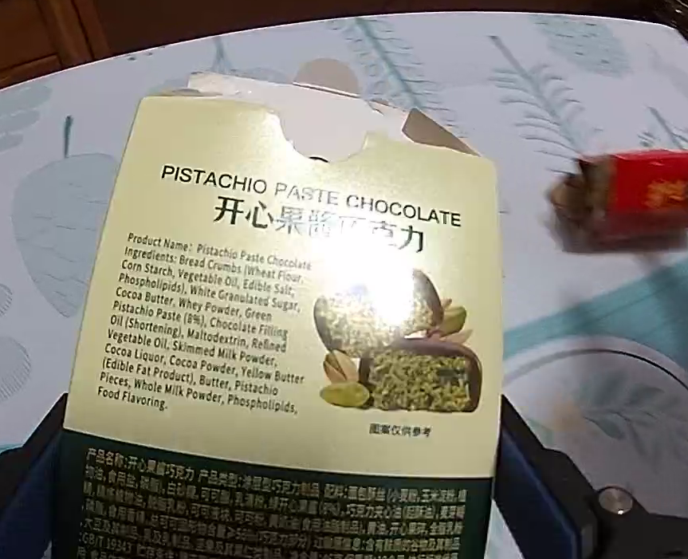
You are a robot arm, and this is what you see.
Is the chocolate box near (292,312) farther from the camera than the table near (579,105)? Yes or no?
no
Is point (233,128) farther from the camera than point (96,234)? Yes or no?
no
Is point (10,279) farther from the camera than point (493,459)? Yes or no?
yes
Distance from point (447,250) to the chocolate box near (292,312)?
36 millimeters
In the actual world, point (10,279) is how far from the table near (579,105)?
317 millimeters
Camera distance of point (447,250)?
105 millimeters
